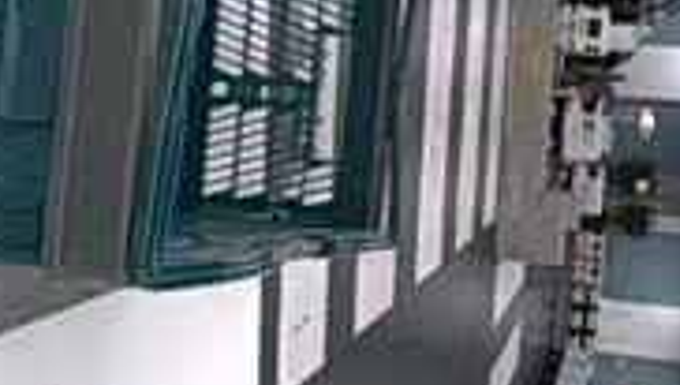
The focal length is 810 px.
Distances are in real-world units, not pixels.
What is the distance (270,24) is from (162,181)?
0.325m

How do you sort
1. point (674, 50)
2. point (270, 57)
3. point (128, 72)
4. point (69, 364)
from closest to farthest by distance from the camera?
point (128, 72) → point (69, 364) → point (270, 57) → point (674, 50)

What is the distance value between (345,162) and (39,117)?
0.280 meters

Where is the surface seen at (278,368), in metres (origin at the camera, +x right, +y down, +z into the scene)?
(-0.187, 0.568, 2.702)

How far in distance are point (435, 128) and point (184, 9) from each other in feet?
13.466

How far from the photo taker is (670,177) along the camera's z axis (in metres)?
12.415

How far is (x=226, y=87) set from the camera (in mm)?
605

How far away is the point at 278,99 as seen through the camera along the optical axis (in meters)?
0.591

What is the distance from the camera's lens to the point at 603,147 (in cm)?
916.0

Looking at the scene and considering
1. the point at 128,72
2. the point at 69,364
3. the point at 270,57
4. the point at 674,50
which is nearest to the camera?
the point at 128,72

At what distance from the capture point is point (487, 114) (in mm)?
5821

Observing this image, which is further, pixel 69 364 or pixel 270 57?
pixel 270 57

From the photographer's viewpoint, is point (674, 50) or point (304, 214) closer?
point (304, 214)

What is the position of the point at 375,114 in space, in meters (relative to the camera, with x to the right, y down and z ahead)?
(0.026, -0.054, 0.557)

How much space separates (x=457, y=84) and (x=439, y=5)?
711 mm

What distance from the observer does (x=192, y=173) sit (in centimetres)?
60.9

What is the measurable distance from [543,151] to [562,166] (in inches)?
77.59

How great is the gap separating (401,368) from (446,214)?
1.052 metres

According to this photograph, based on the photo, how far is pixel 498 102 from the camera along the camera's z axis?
20.059ft

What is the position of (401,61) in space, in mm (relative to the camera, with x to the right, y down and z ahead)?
(44, -90, 556)

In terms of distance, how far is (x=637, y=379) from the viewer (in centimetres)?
1290.5

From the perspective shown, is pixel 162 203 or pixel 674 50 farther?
pixel 674 50

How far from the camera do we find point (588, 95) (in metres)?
9.014
